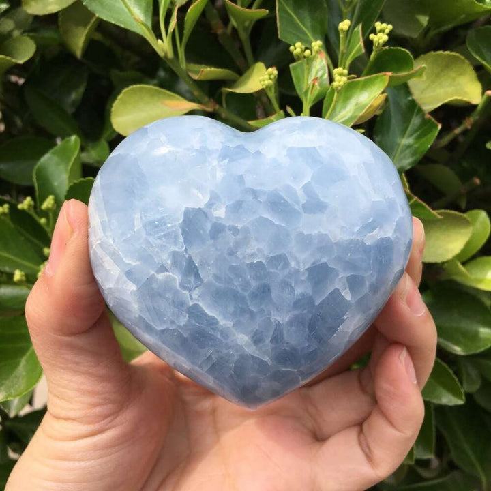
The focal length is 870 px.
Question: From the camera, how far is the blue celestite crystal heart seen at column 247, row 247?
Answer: 26.6 centimeters

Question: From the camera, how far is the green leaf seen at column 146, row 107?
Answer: 32.1 centimeters

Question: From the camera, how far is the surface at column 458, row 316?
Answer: 34.9 centimeters

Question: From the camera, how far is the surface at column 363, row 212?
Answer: 26.7 centimeters

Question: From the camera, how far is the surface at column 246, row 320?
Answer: 26.9 centimeters

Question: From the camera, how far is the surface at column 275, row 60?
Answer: 35.4 centimeters

